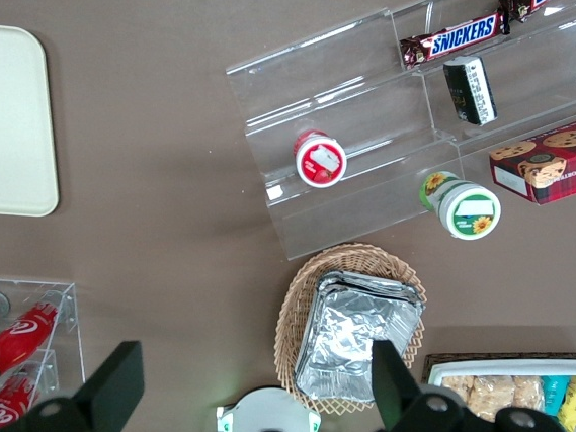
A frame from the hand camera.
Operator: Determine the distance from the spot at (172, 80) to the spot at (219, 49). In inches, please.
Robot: 3.0 inches
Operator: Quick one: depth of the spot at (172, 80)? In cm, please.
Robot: 53.4 centimeters
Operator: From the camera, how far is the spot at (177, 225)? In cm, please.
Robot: 60.4 centimeters
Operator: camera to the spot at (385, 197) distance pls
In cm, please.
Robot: 51.2 centimeters
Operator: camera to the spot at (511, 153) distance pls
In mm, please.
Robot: 459 millimeters
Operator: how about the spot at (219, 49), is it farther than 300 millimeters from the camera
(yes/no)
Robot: yes
